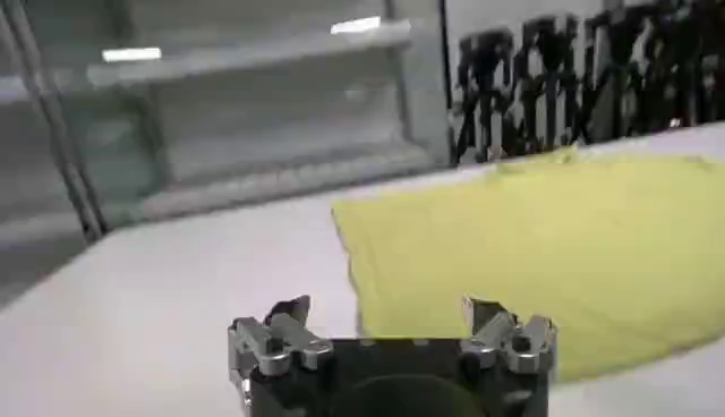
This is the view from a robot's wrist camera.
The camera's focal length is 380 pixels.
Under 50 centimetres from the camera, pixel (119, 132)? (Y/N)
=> N
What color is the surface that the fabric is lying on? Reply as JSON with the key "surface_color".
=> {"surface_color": "white"}
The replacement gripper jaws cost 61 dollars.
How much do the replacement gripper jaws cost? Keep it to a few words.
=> 61 dollars
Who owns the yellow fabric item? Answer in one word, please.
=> Unknown
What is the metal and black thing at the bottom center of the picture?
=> A robot gripper
